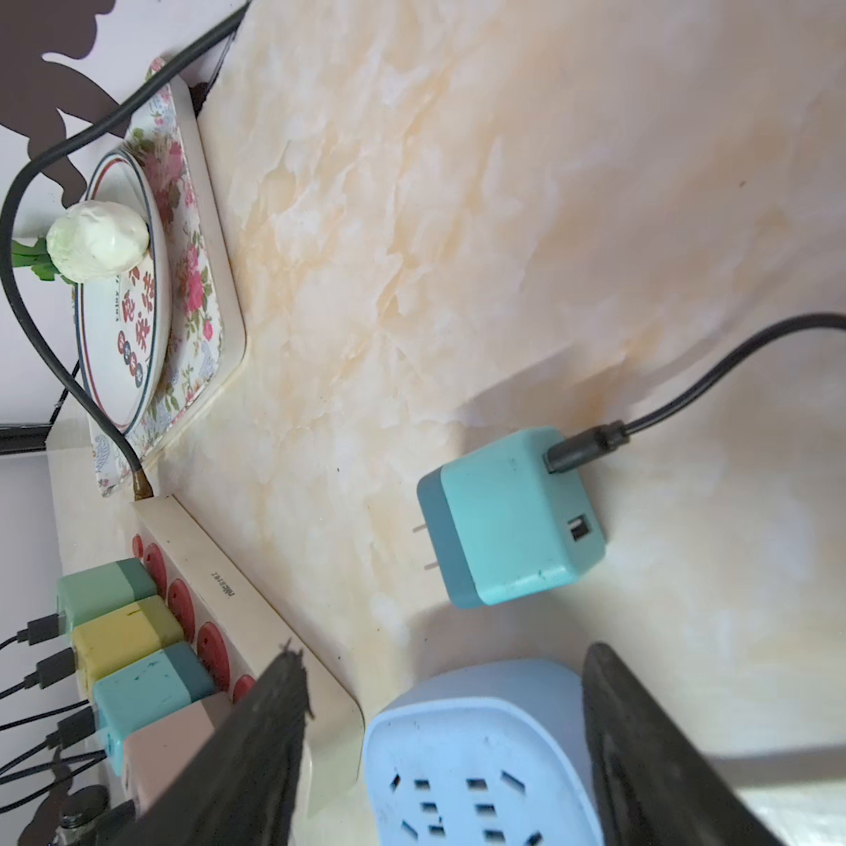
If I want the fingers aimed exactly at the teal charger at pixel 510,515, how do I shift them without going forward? right by 0.7 inches / up by 0.1 inches
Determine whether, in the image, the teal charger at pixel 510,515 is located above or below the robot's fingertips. above
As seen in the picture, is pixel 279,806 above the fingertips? no
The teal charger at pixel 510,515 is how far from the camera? 5.3 inches
